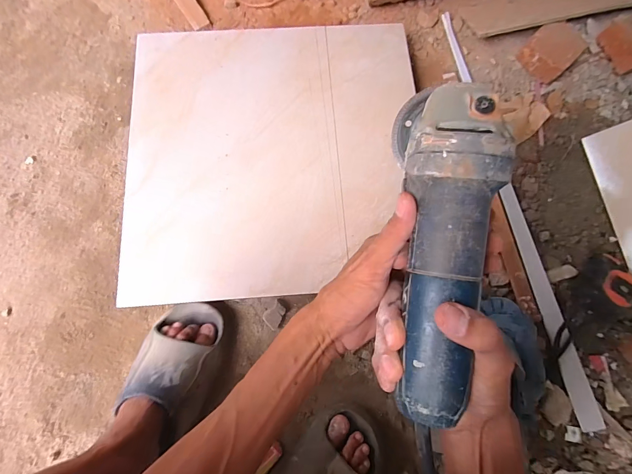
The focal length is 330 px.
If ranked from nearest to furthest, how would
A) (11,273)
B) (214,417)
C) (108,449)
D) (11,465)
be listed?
1. (214,417)
2. (108,449)
3. (11,465)
4. (11,273)

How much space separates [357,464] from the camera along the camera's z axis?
0.491m

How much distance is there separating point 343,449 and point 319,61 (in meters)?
0.655

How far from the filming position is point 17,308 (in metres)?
0.556

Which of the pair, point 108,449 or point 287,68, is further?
point 287,68

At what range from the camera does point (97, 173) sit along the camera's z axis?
63.2 cm

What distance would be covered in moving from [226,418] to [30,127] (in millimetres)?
741

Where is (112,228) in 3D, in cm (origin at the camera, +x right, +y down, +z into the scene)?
(-37.0, -1.5, 60.0)

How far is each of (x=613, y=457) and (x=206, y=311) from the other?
692mm

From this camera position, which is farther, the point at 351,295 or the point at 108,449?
the point at 108,449

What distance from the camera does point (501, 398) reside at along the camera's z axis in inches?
9.38

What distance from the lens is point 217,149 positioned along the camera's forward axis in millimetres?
556

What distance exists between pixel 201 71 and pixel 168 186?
0.230 metres

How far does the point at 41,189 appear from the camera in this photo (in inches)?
24.39

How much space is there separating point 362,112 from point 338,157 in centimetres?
9.8

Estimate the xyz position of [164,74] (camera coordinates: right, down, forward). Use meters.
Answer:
(-0.273, -0.294, 0.595)

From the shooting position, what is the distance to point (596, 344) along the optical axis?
1.842 ft

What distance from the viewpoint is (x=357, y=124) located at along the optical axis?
57.0 centimetres

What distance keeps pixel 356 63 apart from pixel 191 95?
0.305m

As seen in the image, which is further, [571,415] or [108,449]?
[571,415]

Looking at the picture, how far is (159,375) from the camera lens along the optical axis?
1.510ft

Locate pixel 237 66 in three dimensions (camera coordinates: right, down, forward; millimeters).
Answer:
(-143, -313, 603)

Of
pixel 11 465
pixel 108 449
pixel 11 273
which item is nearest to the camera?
pixel 108 449
